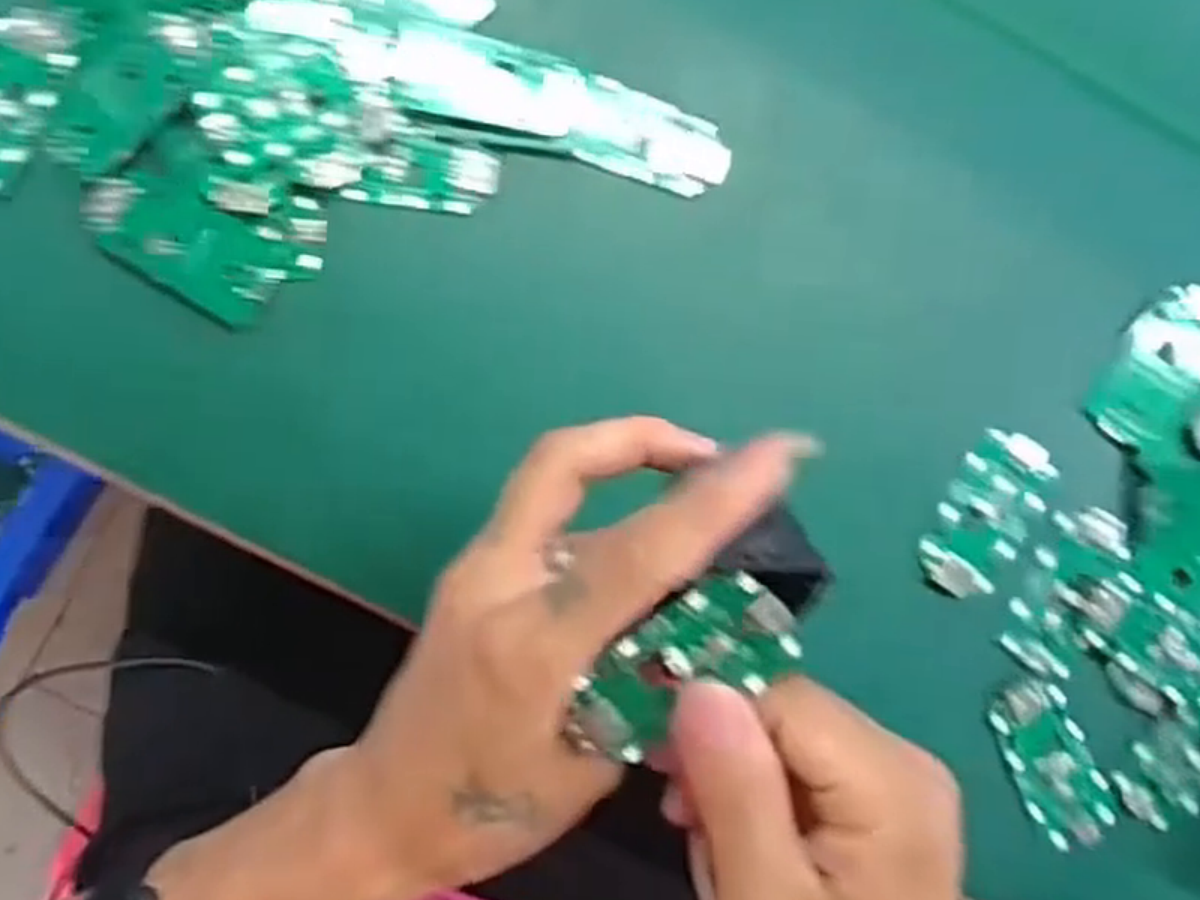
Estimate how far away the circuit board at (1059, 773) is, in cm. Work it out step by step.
Opposite edges: (1012, 678), (1089, 849)
Real size ≈ 7.1 cm
Size in the image = √((1089 − 1012)² + (849 − 678)²) = 188 px
Focal length ≈ 1090 px
Depth = focal length × real size / size in the image = 1090 × 7.1 / 188 = 41.2 cm
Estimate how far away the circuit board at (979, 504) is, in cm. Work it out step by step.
Opposite edges: (1032, 439), (941, 594)
Real size ≈ 6.8 cm
Size in the image = √((1032 − 941)² + (594 − 439)²) = 180 px
Depth = focal length × real size / size in the image = 1090 × 6.8 / 180 = 41.2 cm
